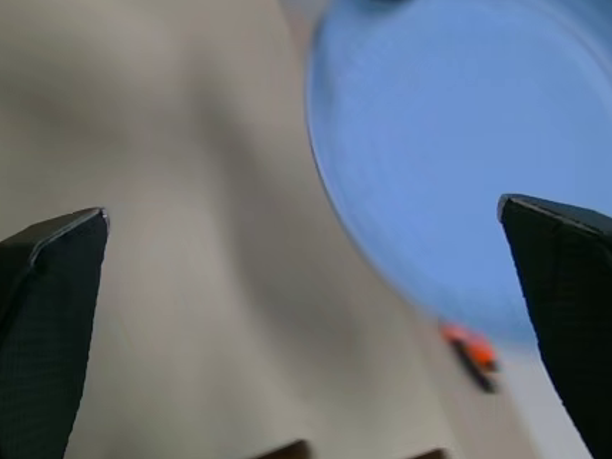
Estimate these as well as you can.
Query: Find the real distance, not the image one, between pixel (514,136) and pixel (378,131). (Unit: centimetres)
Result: 7.0 centimetres
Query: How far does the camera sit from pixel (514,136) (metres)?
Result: 0.286 metres
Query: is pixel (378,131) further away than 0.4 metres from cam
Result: No
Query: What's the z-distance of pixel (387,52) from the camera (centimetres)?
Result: 27.8 centimetres
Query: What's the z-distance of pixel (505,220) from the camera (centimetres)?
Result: 10.4 centimetres
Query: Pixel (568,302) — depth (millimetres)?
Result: 86 millimetres
